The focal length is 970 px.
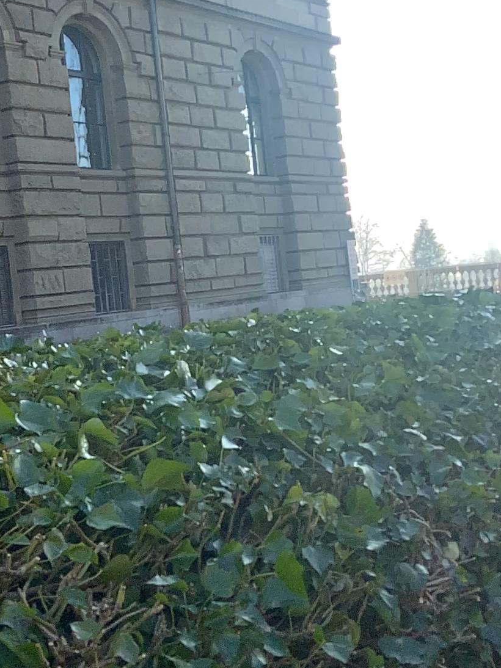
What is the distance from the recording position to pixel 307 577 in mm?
1376

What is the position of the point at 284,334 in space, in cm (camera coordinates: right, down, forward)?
(8, 0, 220)

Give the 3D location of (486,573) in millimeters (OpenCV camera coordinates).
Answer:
(389, 394, 1637)

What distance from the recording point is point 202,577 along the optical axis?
114cm

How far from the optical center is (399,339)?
249cm

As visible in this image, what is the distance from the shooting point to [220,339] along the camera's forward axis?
80.7 inches

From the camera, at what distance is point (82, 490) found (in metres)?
1.14

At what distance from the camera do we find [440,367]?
2.31m

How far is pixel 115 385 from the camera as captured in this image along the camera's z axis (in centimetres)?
147

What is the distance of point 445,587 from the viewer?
1.51m

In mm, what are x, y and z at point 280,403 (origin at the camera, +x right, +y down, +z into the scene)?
(50, 118, 1665)

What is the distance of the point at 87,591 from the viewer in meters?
1.06
